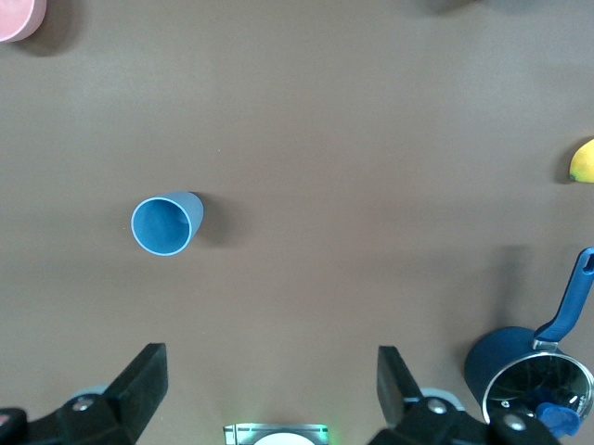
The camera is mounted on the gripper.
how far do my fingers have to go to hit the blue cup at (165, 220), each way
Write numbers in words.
Left seven inches, up one inch, forward fifteen inches.
